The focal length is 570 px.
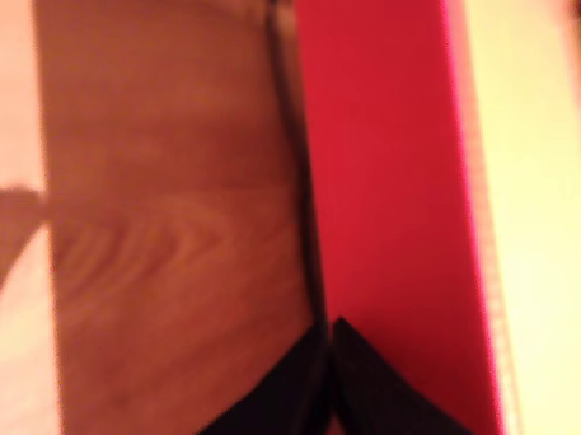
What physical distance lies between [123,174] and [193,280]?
6.8 centimetres

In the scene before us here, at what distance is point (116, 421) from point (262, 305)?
4.19 inches

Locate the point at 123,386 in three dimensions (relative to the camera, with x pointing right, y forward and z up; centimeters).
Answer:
(-8.0, 28.2, -8.1)

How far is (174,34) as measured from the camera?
331 millimetres

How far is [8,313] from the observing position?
0.250 metres

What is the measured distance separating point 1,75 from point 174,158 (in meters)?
0.091

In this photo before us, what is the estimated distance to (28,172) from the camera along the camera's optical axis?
0.867ft

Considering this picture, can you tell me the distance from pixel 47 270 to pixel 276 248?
5.55 inches

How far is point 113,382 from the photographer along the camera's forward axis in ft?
0.913

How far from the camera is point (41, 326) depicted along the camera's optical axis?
0.259 m

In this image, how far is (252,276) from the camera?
347 mm

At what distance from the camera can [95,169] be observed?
11.28 inches

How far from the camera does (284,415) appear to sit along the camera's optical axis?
3.49 inches

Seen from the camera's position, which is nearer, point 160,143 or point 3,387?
point 3,387

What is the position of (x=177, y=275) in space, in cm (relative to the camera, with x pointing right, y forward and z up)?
(-6.0, 31.0, -3.1)

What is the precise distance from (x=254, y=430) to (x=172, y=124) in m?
0.259

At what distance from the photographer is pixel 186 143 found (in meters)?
0.327

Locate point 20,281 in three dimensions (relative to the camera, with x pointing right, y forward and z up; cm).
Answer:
(-11.6, 25.6, -2.8)

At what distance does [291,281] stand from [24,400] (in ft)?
0.553

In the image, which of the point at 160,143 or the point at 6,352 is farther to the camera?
the point at 160,143
